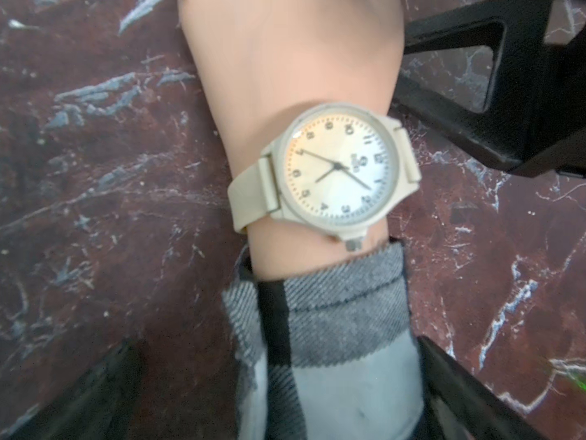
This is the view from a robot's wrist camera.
> End effector frame, image vertical: up or down toward the watch located at <332, 173>?
1) up
2) down
1
> To point my fingers straight at the checked sleeve located at <327, 330>, up or down in my image?
1) up
2) down
1
> How much approach distance remains between the fingertips and the watch located at <332, 173>?
0.7 centimetres
> distance left right from fingers to the checked sleeve located at <327, 330>?
1.5 centimetres to the right
> Left of the end effector or right of it, where's the watch located at <332, 173>?
1) left
2) right
2
